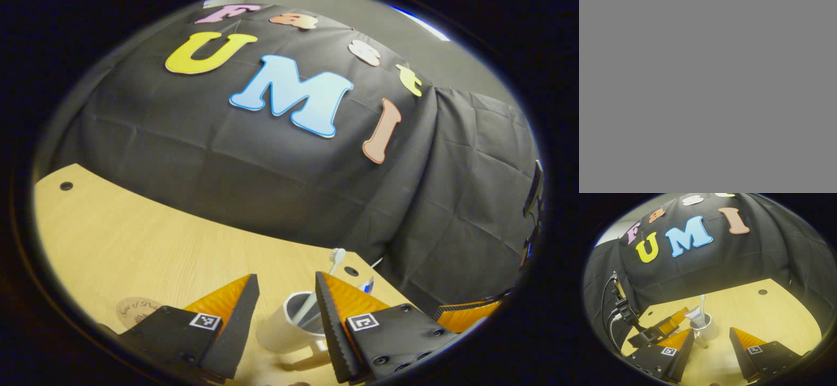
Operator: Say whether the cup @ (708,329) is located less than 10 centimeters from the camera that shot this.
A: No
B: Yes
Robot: A
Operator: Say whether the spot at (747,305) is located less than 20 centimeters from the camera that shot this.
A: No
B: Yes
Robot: A
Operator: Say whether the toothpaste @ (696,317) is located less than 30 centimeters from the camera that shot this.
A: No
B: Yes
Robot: B
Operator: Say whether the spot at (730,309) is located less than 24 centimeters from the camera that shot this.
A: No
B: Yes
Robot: A
